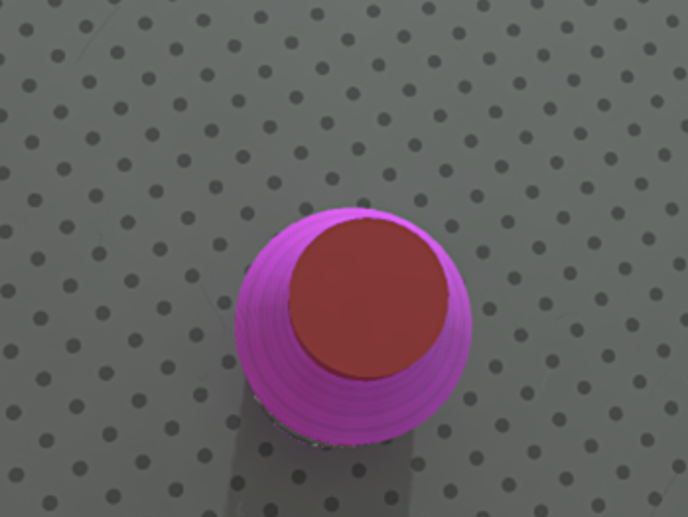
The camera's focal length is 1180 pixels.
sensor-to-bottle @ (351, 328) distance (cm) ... 22
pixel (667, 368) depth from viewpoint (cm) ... 38
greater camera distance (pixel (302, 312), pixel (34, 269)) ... pixel (34, 269)
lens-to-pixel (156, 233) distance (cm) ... 38
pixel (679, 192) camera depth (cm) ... 39
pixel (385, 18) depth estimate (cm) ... 39
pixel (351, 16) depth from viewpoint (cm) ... 39
